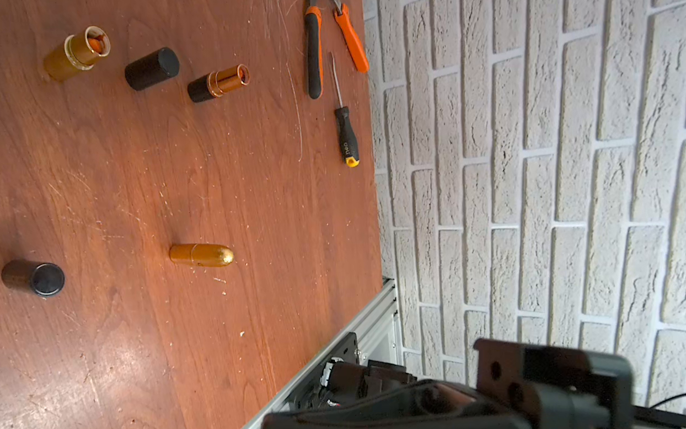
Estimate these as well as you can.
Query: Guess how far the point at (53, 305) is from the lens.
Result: 237 mm
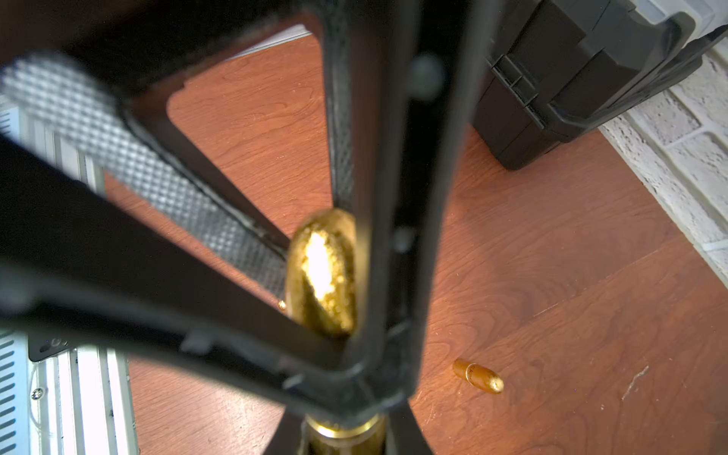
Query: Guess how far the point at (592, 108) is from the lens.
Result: 244 mm
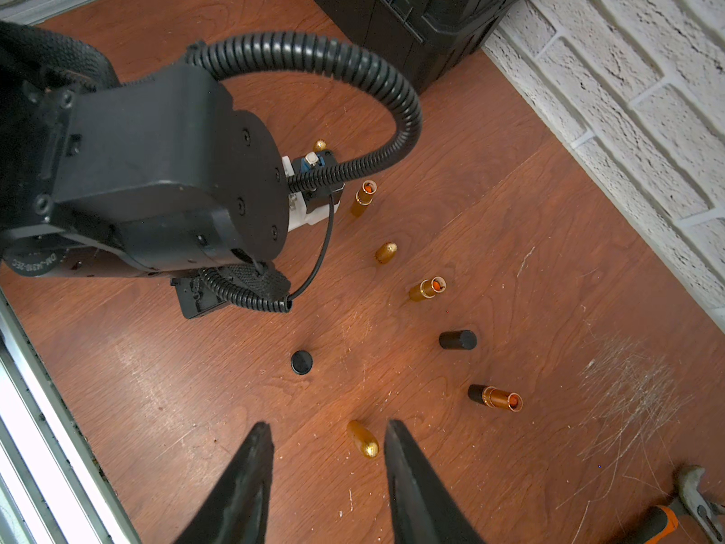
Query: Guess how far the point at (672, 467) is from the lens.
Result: 417 mm
